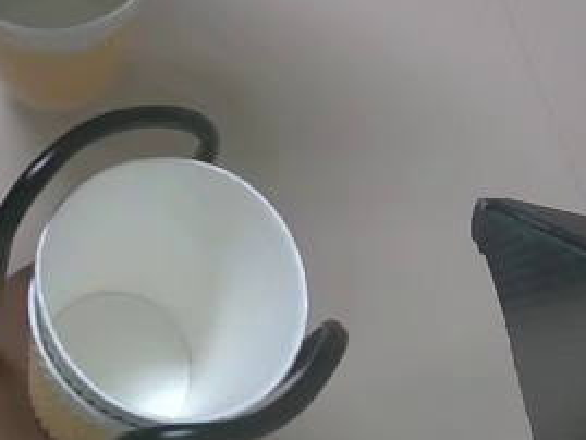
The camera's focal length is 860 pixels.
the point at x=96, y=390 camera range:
21.5 centimetres
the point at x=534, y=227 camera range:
9.6 centimetres
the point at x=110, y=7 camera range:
33.4 centimetres
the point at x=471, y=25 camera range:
45.9 centimetres
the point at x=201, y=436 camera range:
20.9 centimetres
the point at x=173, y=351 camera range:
31.9 centimetres
